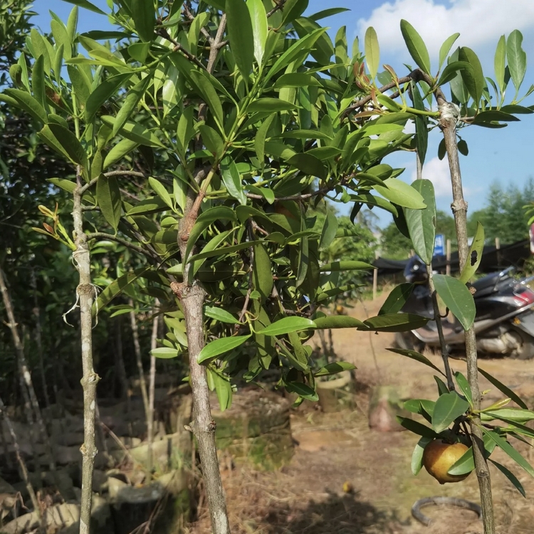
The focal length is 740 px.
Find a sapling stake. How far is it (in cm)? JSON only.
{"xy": [152, 390], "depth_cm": 339.4}
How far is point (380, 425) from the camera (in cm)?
438.6
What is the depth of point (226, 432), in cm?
367.1
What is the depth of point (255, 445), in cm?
373.4
